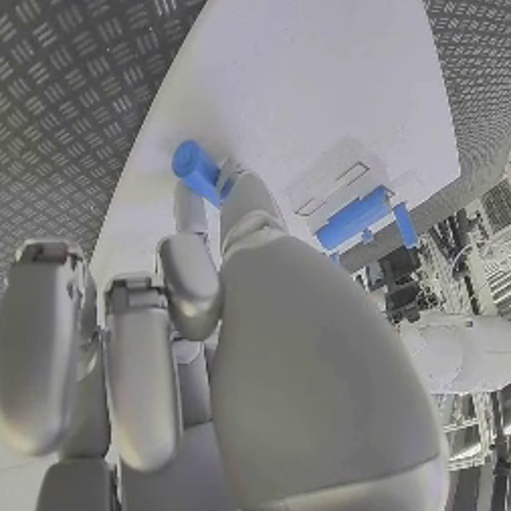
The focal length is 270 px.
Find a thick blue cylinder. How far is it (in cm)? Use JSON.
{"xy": [188, 162], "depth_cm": 11.0}
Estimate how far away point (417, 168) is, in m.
0.228
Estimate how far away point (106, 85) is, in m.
0.079
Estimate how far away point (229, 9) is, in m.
0.072
